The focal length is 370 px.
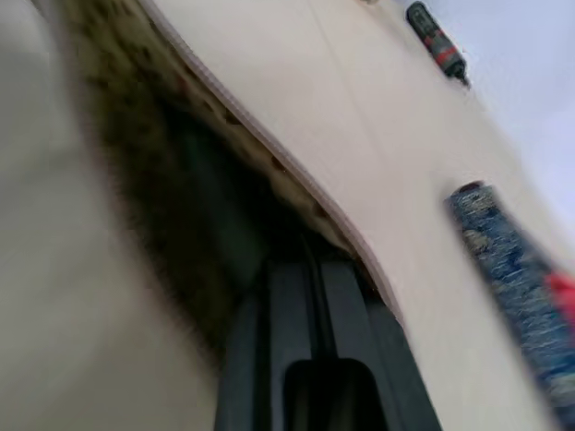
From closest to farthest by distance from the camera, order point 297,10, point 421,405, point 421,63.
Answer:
1. point 421,405
2. point 297,10
3. point 421,63

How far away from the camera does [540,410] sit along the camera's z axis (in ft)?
0.857

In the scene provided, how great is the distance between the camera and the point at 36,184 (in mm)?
135

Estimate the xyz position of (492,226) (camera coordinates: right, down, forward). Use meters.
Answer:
(0.178, 0.010, 0.318)

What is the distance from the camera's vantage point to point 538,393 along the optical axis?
0.270 meters

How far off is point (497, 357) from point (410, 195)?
137 mm

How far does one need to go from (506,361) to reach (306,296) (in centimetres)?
27.0

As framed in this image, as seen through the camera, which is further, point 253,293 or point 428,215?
point 428,215

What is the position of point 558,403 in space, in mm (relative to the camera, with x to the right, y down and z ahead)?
(198, 138, 268)

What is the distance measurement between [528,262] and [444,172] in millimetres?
116

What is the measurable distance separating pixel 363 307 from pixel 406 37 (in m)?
0.590

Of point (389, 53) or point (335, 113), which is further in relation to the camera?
point (389, 53)

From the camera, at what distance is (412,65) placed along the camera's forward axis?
0.496 metres

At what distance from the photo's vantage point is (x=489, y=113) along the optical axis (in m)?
0.602

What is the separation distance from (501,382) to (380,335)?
0.249m

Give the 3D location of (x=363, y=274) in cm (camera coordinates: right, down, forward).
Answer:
(1.5, 1.2, 7.3)

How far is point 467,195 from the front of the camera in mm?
331

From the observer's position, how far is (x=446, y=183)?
0.361m

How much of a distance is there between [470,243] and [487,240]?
0.55 inches

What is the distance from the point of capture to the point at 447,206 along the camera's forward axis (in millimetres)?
338

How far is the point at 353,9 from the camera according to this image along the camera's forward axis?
46.8 cm

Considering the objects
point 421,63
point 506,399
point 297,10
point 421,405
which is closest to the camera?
point 421,405

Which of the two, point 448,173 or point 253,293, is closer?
point 253,293
